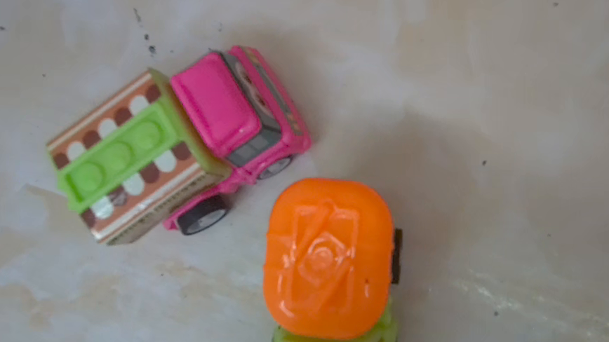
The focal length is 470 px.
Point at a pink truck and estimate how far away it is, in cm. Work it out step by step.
Pixel: (191, 135)
Opposite edges: (82, 217), (276, 78)
Span in the image = √((276 - 82)² + (217 - 78)²) = 239 px
Physical span ≈ 5.3 cm
Distance = focal length · physical span / span in the image = 470 · 5.3 / 239 = 10.4 cm
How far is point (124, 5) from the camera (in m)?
0.137
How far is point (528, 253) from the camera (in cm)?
12.0
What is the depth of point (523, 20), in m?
0.124
